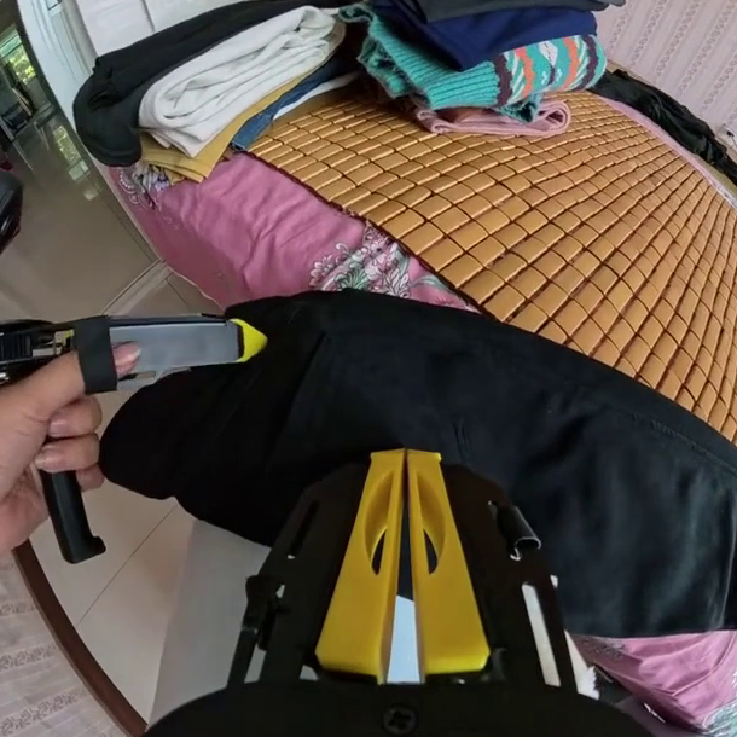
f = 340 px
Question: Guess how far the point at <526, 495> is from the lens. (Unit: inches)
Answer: 8.6 in.

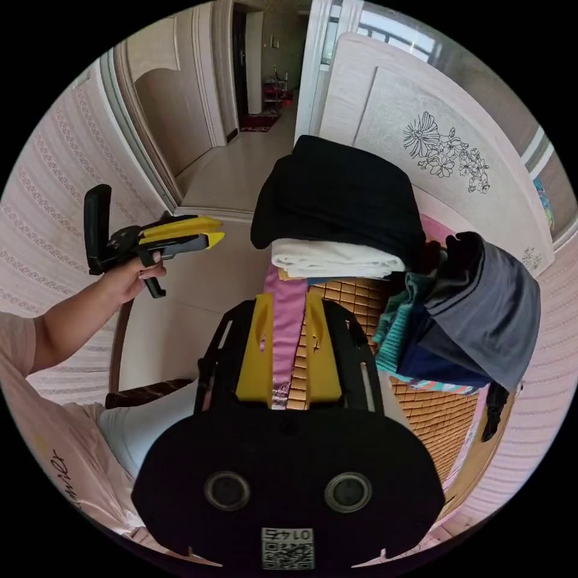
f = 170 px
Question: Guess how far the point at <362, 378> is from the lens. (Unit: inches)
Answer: 2.5 in.

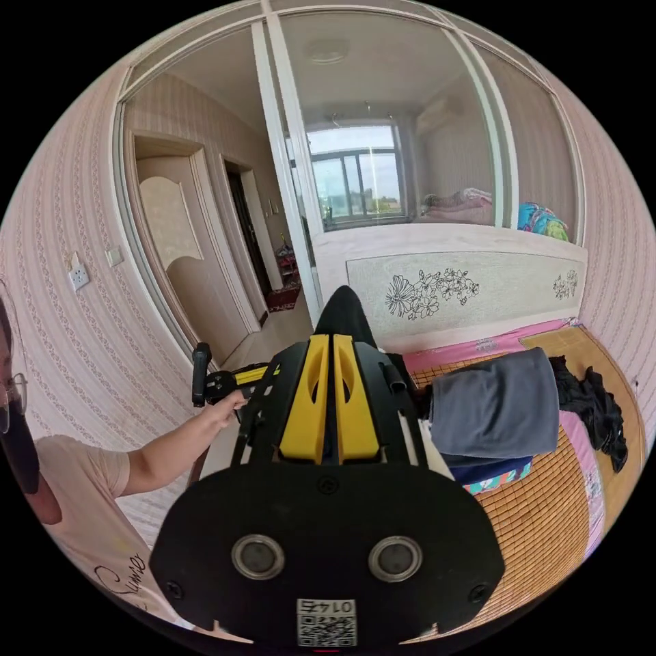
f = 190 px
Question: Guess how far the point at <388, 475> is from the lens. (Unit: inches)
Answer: 1.8 in.

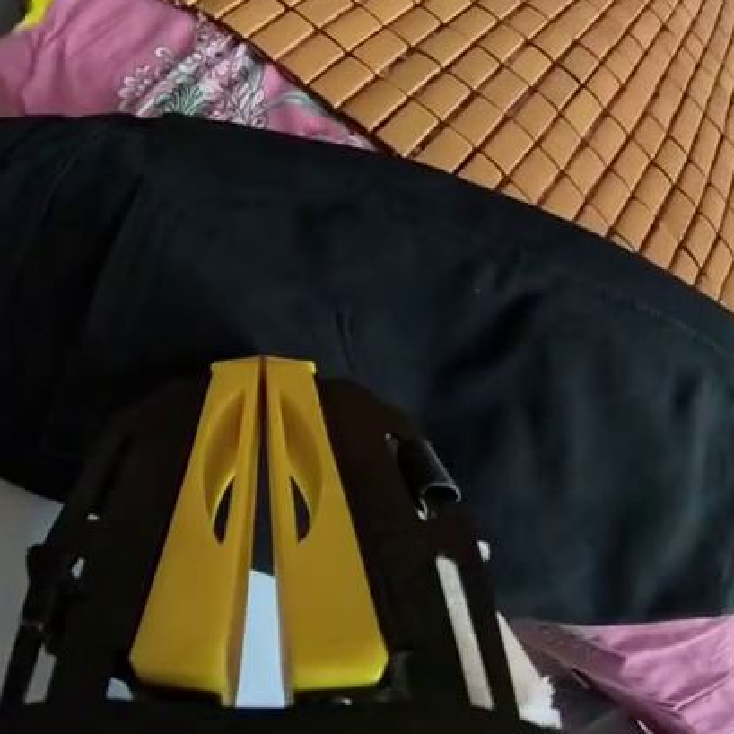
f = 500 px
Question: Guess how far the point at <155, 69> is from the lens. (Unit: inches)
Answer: 10.3 in.

